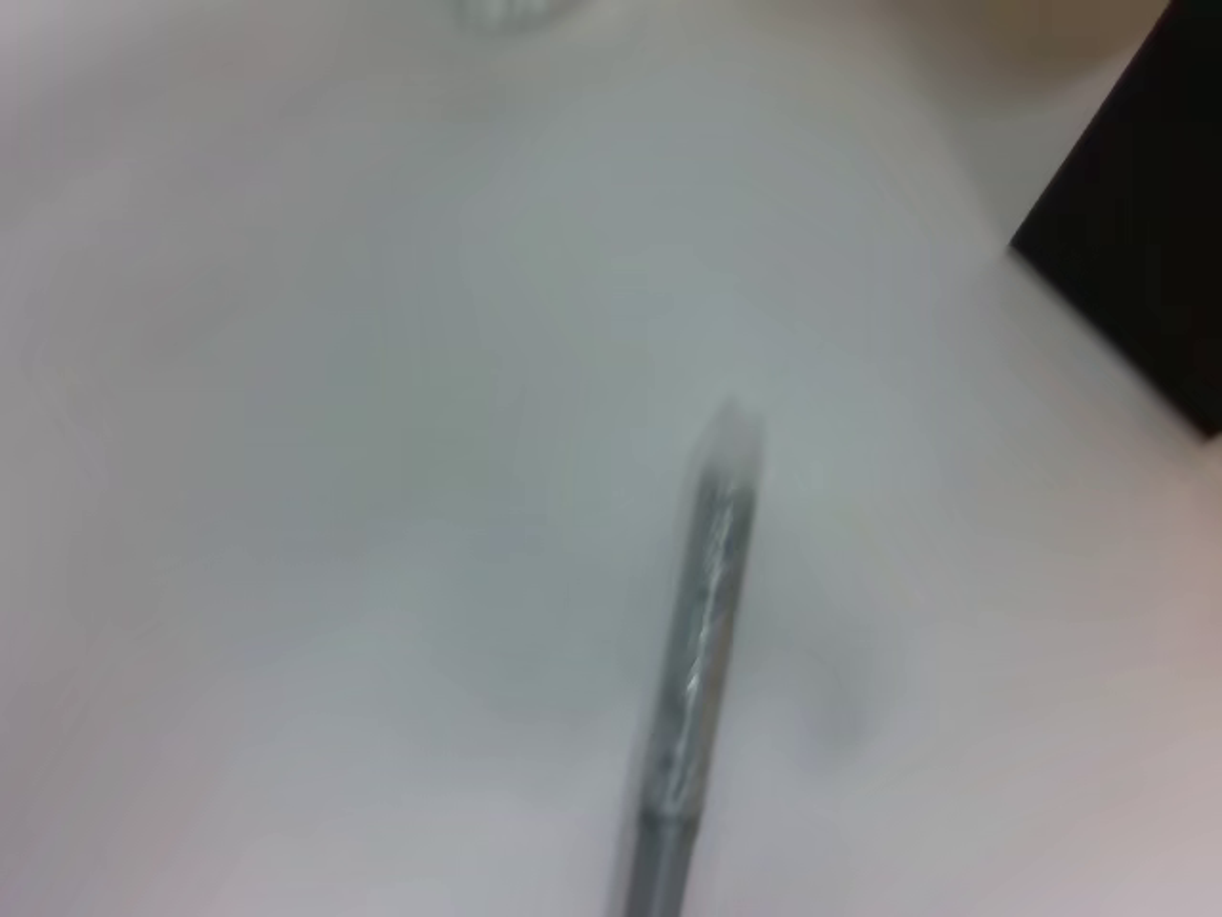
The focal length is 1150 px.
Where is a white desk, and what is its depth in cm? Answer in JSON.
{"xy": [308, 480], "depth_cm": 28.5}
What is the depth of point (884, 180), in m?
0.31
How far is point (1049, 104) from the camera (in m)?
0.32
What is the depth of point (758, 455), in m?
0.29
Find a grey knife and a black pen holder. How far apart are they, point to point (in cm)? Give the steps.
Grey knife: pixel (697, 669), depth: about 26.3 cm
Black pen holder: pixel (1146, 251), depth: about 25.2 cm
Difference across the image: about 13.3 cm
Depth difference = 26.3 - 25.2 = 1.1 cm
Straight-line distance = sqrt(difference across the image^2 + depth difference^2) = sqrt(13.3^2 + 1.1^2) = 13.3 cm
